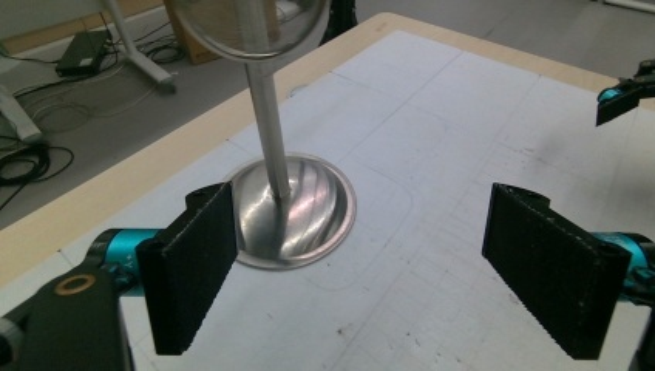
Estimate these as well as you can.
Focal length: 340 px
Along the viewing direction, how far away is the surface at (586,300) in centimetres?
6.5
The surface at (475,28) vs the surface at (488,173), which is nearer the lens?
surface at (488,173)
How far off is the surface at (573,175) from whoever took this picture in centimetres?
36.9
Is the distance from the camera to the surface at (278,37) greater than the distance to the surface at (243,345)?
nope
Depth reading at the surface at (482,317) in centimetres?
26.6
